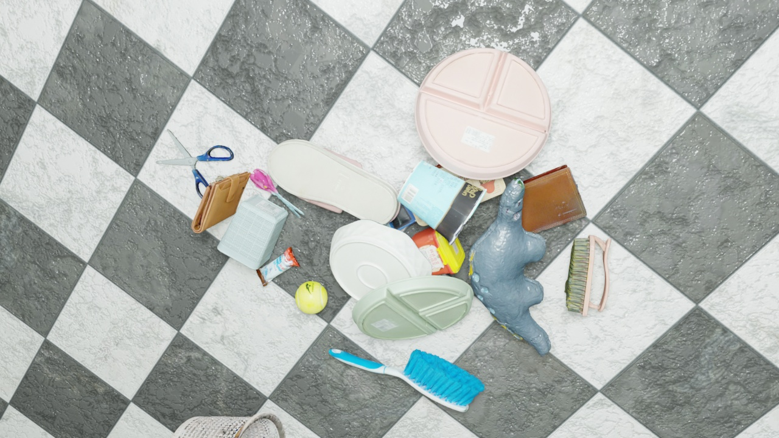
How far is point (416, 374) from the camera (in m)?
1.114
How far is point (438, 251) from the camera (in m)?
0.999
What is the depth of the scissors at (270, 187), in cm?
108.8
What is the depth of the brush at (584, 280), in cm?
100.6
